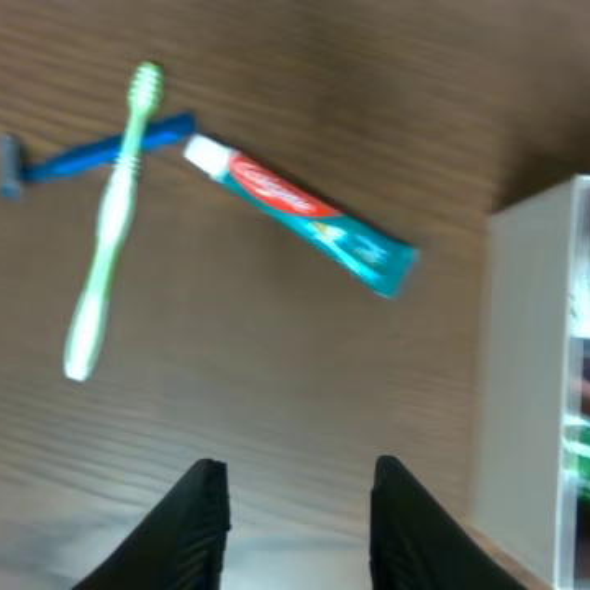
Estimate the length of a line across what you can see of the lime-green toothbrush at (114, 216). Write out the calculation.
Real size ~ 19.5 cm
Edges: (74, 379), (152, 64)
Size in pixels = sqrt((152 - 74)**2 + (379 - 64)**2) = 325 px
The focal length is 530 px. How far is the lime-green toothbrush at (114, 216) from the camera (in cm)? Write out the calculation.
Distance = focal length * real size / size in pixels = 530 * 19.5 / 325 = 31.8 cm
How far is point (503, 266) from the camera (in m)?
0.32
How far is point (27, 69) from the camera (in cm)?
31.8
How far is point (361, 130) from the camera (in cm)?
33.4
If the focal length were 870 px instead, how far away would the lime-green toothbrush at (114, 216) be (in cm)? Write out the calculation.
Distance = focal length * real size / size in pixels = 870 * 19.5 / 325 = 52.2 cm
